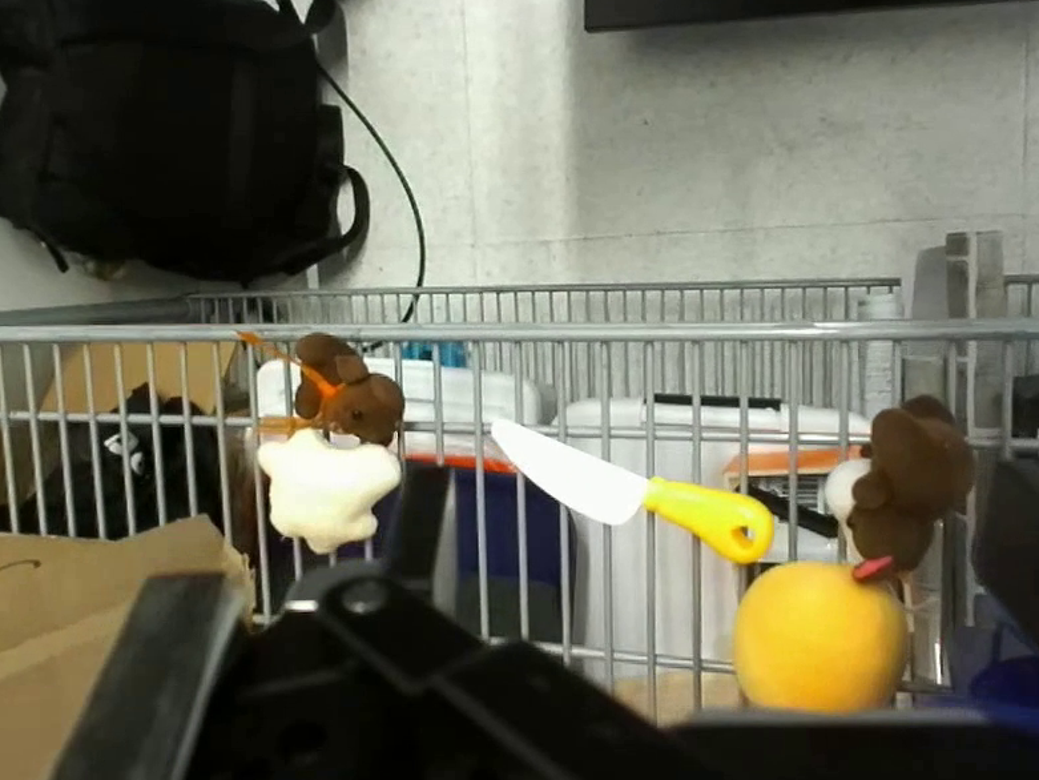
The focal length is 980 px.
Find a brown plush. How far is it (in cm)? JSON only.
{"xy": [914, 486], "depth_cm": 35.3}
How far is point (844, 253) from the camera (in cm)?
107.7
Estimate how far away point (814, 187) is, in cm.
107.8
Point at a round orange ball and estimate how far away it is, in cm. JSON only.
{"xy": [820, 622], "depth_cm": 36.1}
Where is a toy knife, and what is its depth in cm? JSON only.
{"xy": [595, 486], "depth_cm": 43.0}
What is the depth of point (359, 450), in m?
0.45
